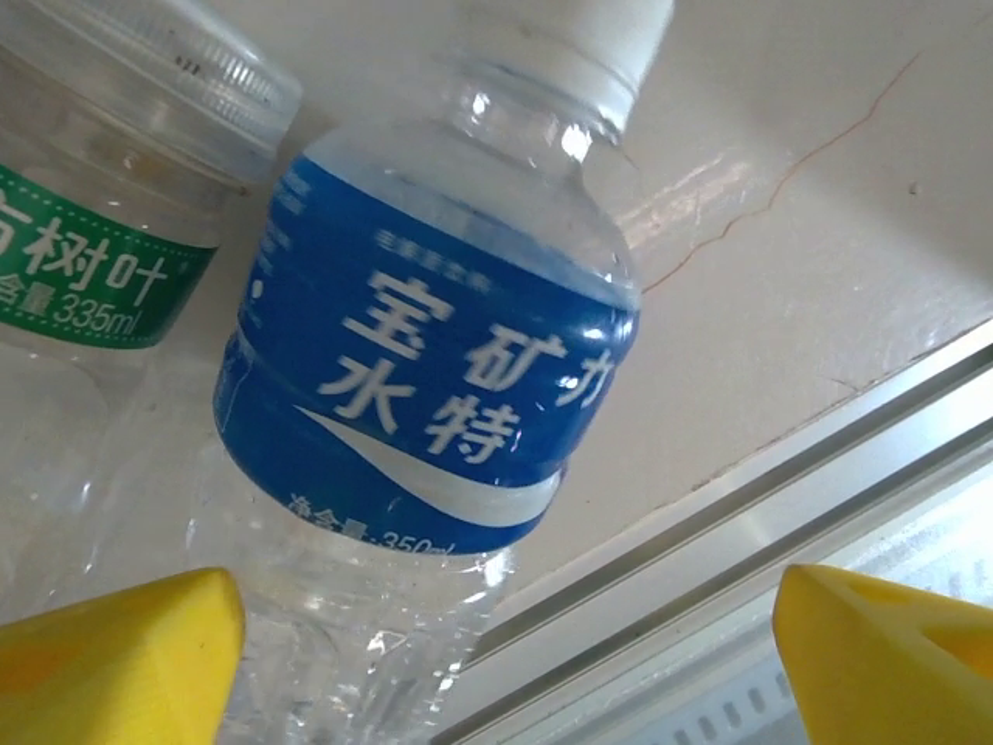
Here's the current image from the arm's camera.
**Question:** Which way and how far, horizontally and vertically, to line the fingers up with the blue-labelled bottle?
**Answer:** 0.010 m to the left / 0.042 m up

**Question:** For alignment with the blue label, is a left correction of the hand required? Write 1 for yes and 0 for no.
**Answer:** 1

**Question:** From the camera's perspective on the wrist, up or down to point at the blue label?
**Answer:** up

